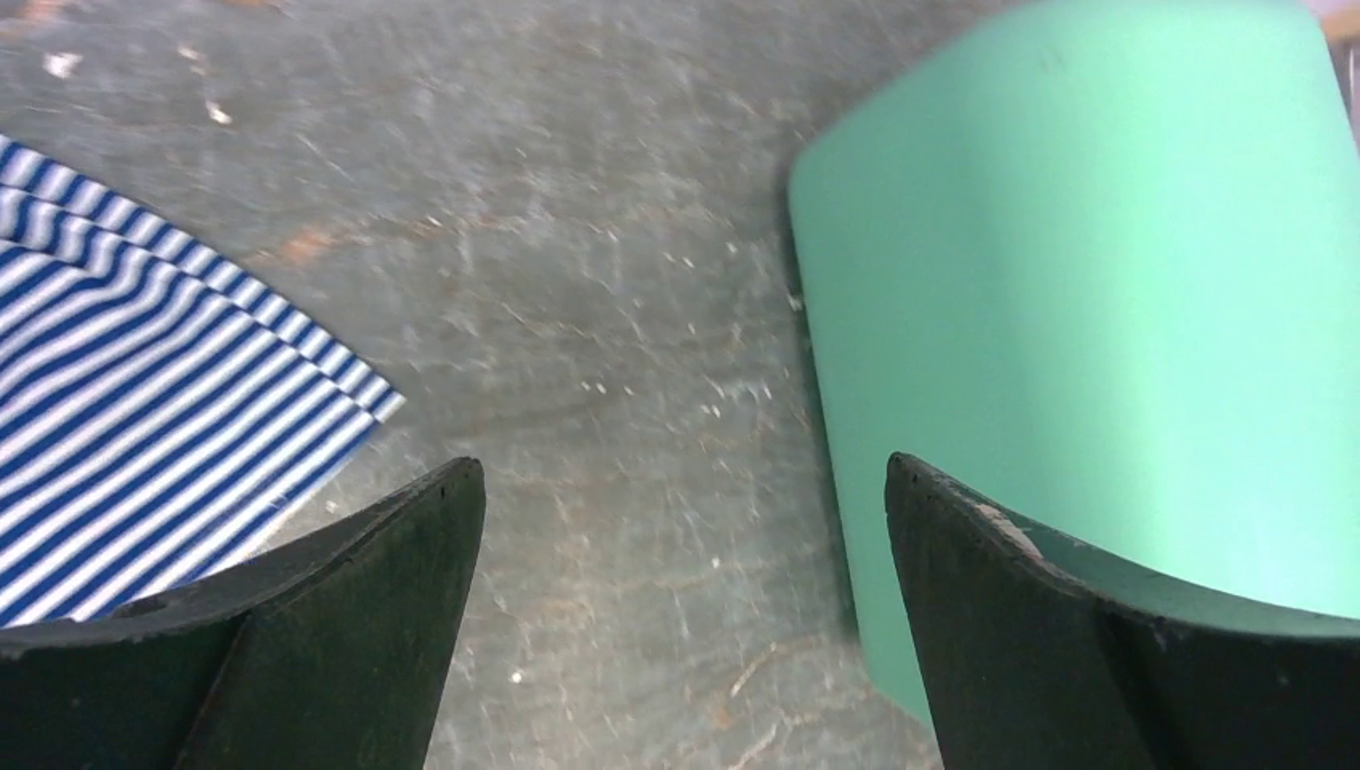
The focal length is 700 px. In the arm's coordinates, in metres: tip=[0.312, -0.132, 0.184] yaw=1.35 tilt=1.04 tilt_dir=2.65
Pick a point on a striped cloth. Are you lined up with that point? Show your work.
Striped cloth: pixel (145, 433)
Where the gripper would land if lowered vertically: (523, 466)
Offset right in the image ≈ -0.136 m
Offset up in the image ≈ 0.013 m
Image right, in the arm's axes = (cos(yaw), sin(yaw)) = (cos(1.35), sin(1.35)) = (0.219, 0.976)
Image up, in the arm's axes = (-sin(yaw), cos(yaw)) = (-0.976, 0.219)
Move = offset right * image right + offset up * image up = -0.136 * (0.219, 0.976) + 0.013 * (-0.976, 0.219) = (-0.042, -0.130) m
Goal = tip + move = (0.312, -0.132) + (-0.042, -0.130) = (0.270, -0.262) m
Distance to move = sqrt((-0.042)^2 + (-0.130)^2) = 0.137 m
Lined up (within 0.02 m)? 0.137 >= 0.02, so no
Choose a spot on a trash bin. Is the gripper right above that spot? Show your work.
Trash bin: pixel (1091, 241)
Where the gripper would land if lowered vertically: (523, 466)
Offset right in the image ≈ 0.140 m
Offset up in the image ≈ 0.069 m
Image right, in the arm's axes = (cos(yaw), sin(yaw)) = (cos(1.35), sin(1.35)) = (0.219, 0.976)
Image up, in the arm's axes = (-sin(yaw), cos(yaw)) = (-0.976, 0.219)
Move = offset right * image right + offset up * image up = 0.140 * (0.219, 0.976) + 0.069 * (-0.976, 0.219) = (-0.037, 0.152) m
Goal = tip + move = (0.312, -0.132) + (-0.037, 0.152) = (0.275, 0.020) m
Distance to move = sqrt((-0.037)^2 + 0.152^2) = 0.156 m
Lined up (within 0.02 m)? 0.156 >= 0.02, so no
